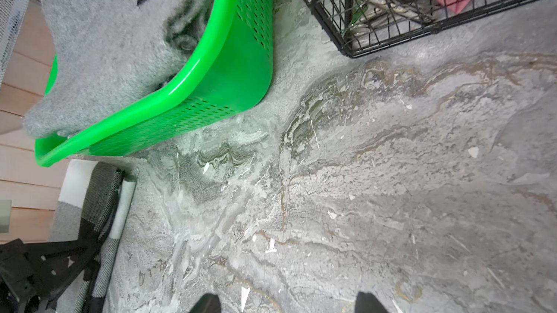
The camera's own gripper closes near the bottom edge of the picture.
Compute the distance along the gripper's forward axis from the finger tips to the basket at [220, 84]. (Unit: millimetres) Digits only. 141
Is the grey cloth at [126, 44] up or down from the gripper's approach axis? up
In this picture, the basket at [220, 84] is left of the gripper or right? left
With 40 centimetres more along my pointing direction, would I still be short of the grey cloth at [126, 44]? Nope.
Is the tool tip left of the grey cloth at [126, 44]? Nope.
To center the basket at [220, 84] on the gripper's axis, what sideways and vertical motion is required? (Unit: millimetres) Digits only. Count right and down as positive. (-59, -52)
